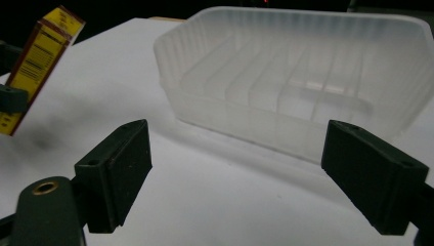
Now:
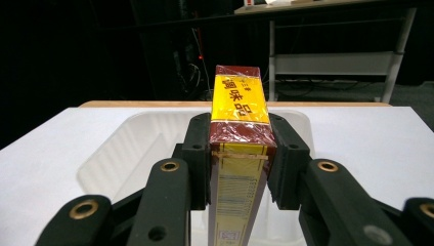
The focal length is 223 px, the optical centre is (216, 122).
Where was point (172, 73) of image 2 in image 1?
hidden
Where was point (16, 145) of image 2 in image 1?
[91, 41]
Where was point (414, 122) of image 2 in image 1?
out of view
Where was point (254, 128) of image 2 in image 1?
moved
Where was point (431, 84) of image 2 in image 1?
out of view
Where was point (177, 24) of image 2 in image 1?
out of view
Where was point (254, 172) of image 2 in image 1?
moved
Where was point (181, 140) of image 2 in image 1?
[252, 47]
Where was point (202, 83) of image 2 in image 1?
hidden
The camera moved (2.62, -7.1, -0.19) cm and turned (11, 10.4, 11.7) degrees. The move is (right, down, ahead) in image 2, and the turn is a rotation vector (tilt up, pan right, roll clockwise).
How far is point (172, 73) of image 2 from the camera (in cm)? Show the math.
In image 1: hidden, so can't triangulate
Estimated depth ≈ 163.1 cm
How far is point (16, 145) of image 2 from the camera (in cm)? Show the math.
In image 1: (91, 41)
Lens distortion: small
Without the rotation = (91, 41) rotated by (-11, -10.4, -11.7) degrees = (27, 112)
Shift in y = 112 - 145 = -33 px
Pixels from centre = 112 - 122 = -10 px
Depth = (focal length · move down - pixels from centre · move ahead) / shift = (223 · (-7.1) - (-10) · (-0.19)) / (-33) = (-1583.3 - 1.9) / (-33) = -1585.2 / (-33) = 48.0 cm
